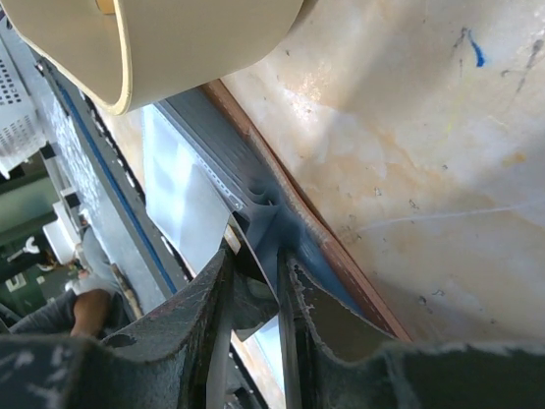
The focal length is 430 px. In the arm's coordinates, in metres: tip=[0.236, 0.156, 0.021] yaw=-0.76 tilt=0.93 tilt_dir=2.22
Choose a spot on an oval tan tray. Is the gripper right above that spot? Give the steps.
Oval tan tray: pixel (194, 29)
Spot straight below the gripper: (279, 242)
Error right in the picture ≈ 0.009 m (measured parallel to the ground, though from here the point appears left of the landing spot)
Error up in the picture ≈ 0.086 m
Picture right, in the arm's axes = (cos(yaw), sin(yaw)) = (cos(-0.76), sin(-0.76)) = (0.725, -0.689)
Picture up, in the arm's axes = (-sin(yaw), cos(yaw)) = (0.689, 0.725)
Move = error right × picture right + error up × picture up = 0.009 × (0.725, -0.689) + 0.086 × (0.689, 0.725) = (0.066, 0.056) m
New position = tip + move = (0.236, 0.156) + (0.066, 0.056) = (0.302, 0.212) m
Length of the move = √(0.066² + 0.056²) = 0.087 m
Lined up (within 0.02 m)? 0.087 ≥ 0.02, so no
